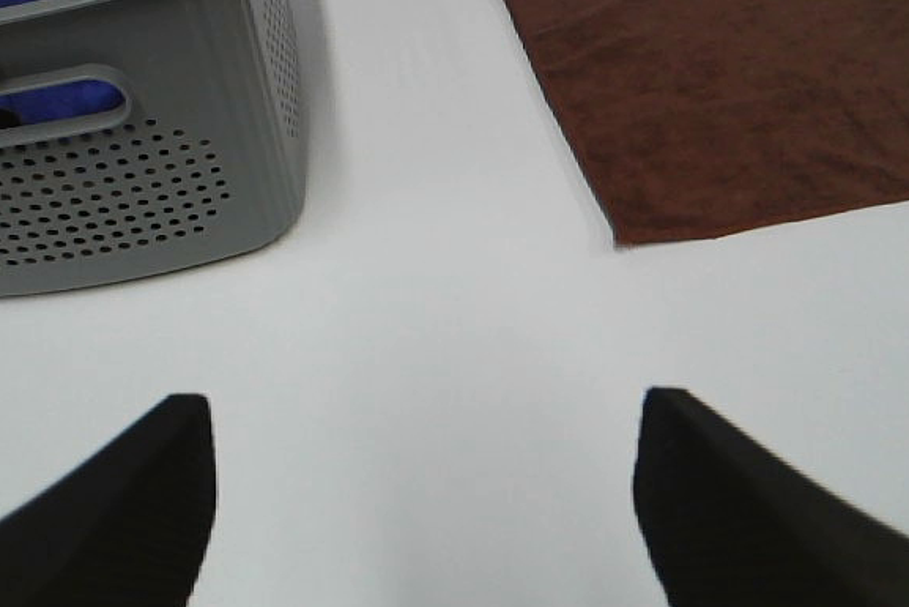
<question>Distance from the jaw tips to the grey perforated basket seen at 111,167 along the approach axis? Tell me briefly.</question>
<answer>0.278 m more.</answer>
<question>I need to line up with the grey perforated basket seen at 111,167. How far sideways? Tell me briefly.</question>
<answer>Just about 0.151 m to the left.</answer>
